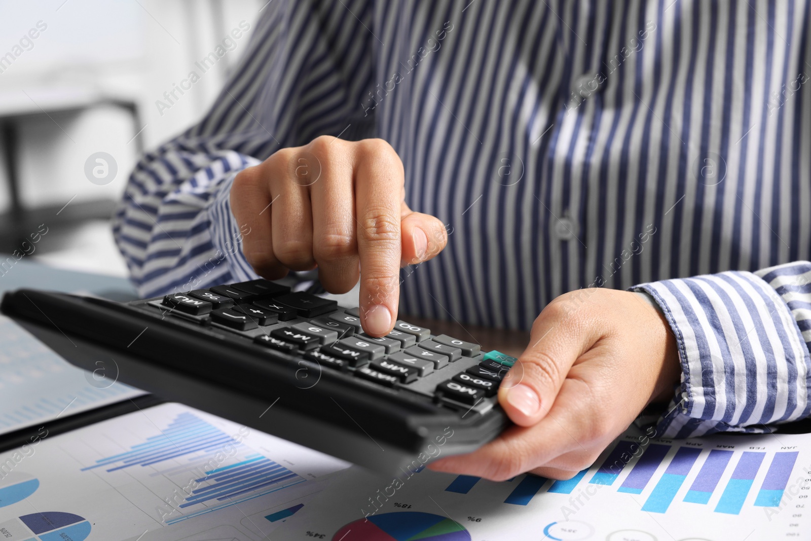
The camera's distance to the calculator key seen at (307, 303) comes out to 14.0 in.
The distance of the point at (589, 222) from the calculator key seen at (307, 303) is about 8.3 in.
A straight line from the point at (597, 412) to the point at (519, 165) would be 9.7 in long.
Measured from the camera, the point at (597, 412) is 11.8 in away.
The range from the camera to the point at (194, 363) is 11.4 in.
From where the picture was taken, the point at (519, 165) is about 20.4 in away.
